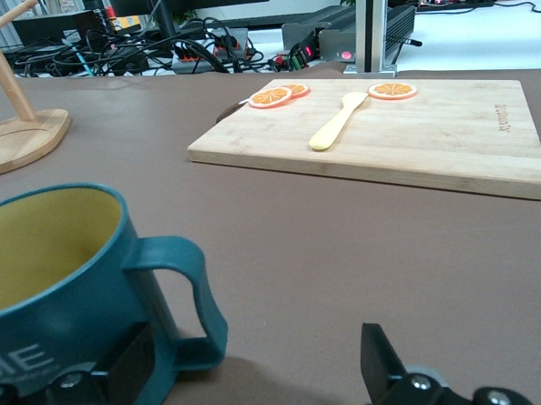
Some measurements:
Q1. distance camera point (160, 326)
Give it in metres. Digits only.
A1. 0.162

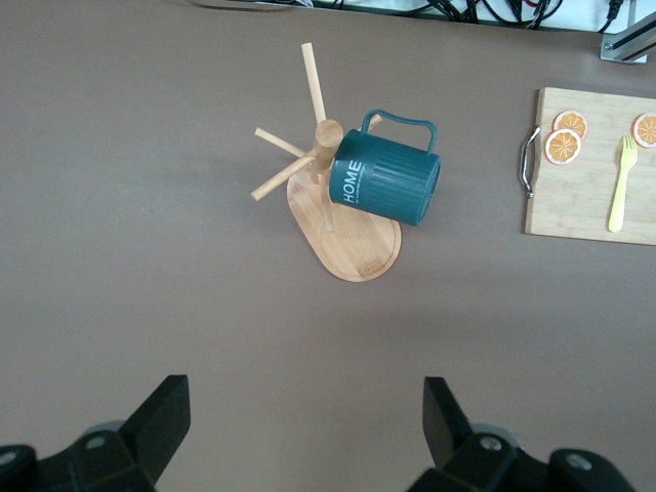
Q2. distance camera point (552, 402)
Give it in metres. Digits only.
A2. 0.681

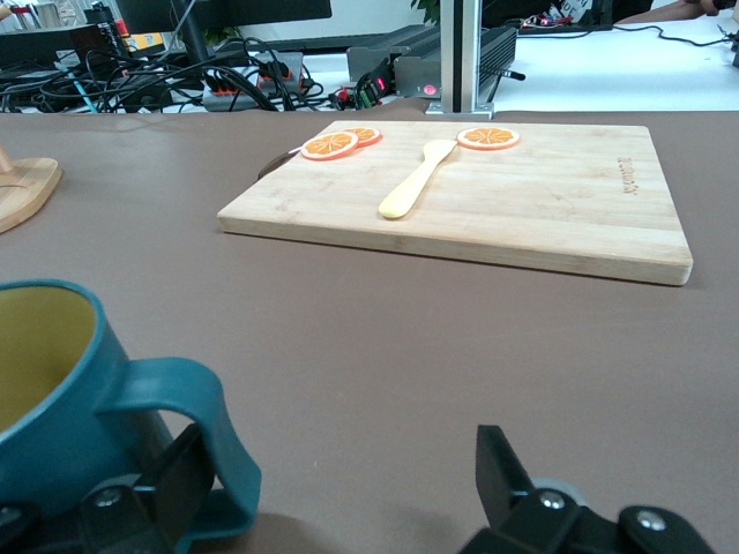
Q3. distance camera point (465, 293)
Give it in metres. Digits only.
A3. 0.273

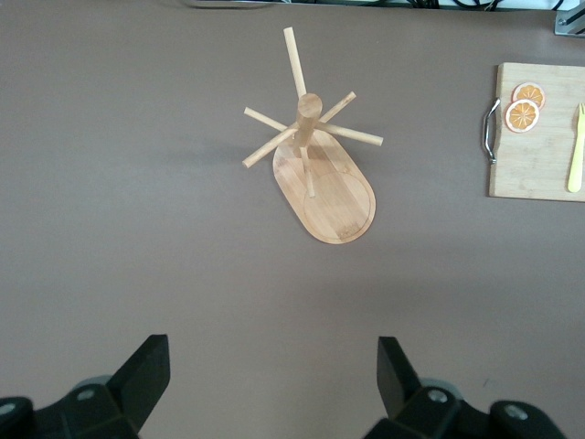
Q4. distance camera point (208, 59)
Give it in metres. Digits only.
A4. 0.623

